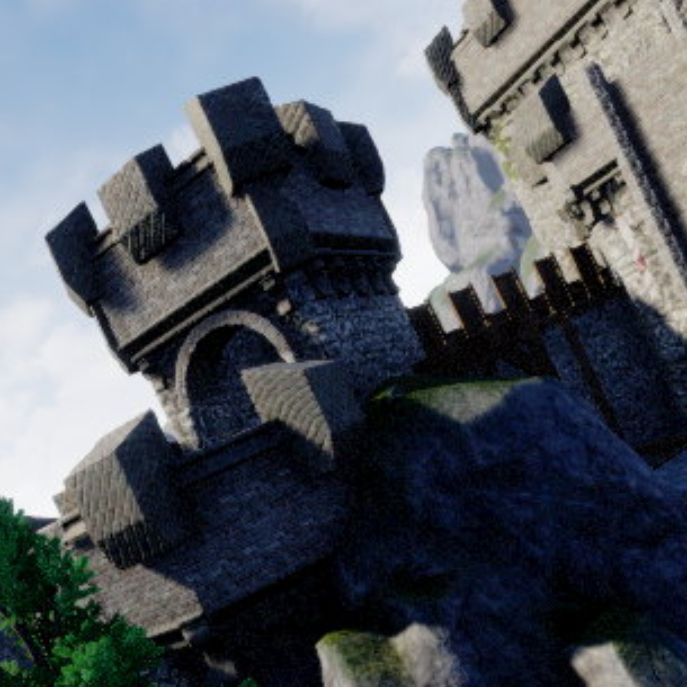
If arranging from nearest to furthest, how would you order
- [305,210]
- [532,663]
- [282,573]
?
[532,663]
[282,573]
[305,210]

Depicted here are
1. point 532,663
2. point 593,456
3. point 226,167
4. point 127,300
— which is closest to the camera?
point 532,663

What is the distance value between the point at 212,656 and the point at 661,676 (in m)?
6.96

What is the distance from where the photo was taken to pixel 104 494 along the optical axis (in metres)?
11.2

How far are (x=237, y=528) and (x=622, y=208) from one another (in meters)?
17.8

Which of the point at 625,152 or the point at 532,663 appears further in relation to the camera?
the point at 625,152

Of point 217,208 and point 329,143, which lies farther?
point 329,143

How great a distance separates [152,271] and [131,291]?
78cm

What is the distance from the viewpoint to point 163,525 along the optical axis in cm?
1108

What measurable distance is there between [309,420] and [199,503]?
7.74 ft

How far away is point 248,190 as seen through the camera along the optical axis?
15.0 metres

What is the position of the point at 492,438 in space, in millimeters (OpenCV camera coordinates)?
(2744, 1841, 13505)

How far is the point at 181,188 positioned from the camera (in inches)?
622

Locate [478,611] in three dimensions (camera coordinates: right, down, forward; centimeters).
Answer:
(210, 421, 1086)

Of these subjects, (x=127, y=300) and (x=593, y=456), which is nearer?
(x=593, y=456)

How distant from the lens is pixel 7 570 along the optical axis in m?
6.67

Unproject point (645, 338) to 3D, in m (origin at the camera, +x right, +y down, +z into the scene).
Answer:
(10.37, 0.04, 25.87)

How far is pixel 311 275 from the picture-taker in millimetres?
15567

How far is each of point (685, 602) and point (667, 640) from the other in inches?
78.5

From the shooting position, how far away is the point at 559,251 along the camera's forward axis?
103 ft

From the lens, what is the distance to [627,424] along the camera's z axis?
24.1 m

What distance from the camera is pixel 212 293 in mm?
15839

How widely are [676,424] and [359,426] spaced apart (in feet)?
51.0
